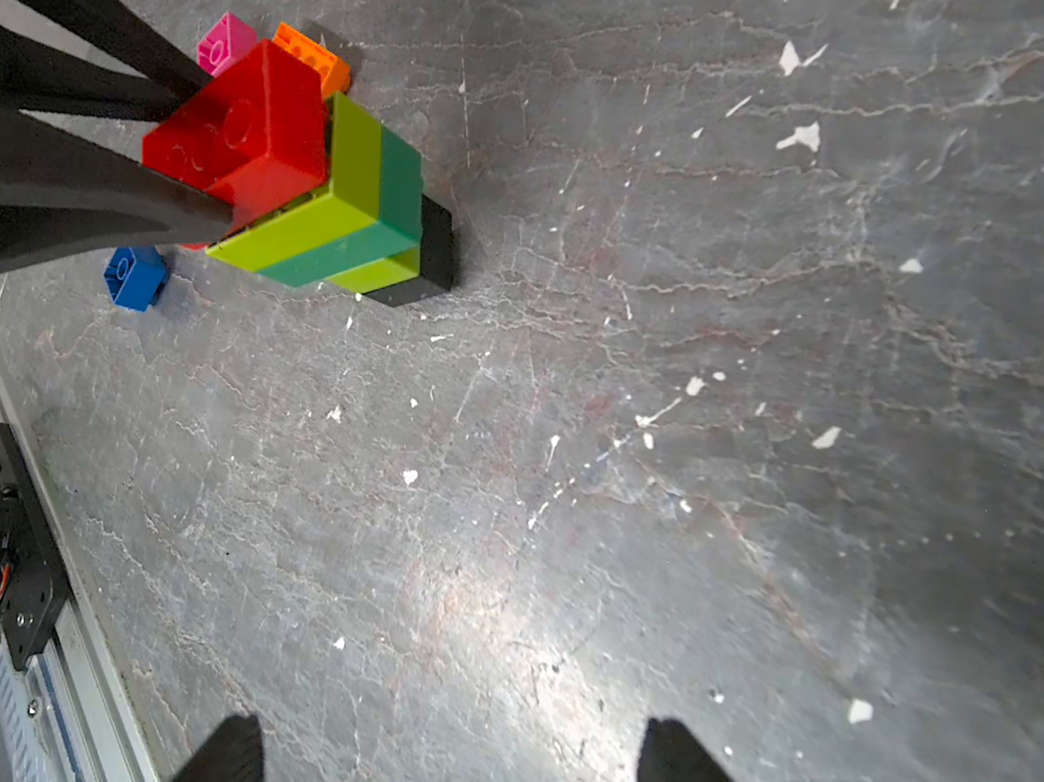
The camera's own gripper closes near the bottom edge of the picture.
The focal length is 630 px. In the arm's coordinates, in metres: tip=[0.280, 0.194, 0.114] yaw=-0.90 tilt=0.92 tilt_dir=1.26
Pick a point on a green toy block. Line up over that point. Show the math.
Green toy block: at (341, 214)
Where the gripper would land: (684, 663)
Gap right in the picture ≈ -0.064 m
Gap up in the picture ≈ 0.116 m
Picture right, in the arm's axes = (cos(yaw), sin(yaw)) = (cos(-0.90), sin(-0.90)) = (0.622, -0.783)
Picture up, in the arm's axes = (-sin(yaw), cos(yaw)) = (0.783, 0.622)
Move = gap right × picture right + gap up × picture up = -0.064 × (0.622, -0.783) + 0.116 × (0.783, 0.622) = (0.051, 0.122) m
Target = tip + move = (0.280, 0.194) + (0.051, 0.122) = (0.331, 0.316) m
Distance to move = √(0.051² + 0.122²) = 0.132 m
Lined up before the move (within 0.02 m)? 0.132 ≥ 0.02, so no
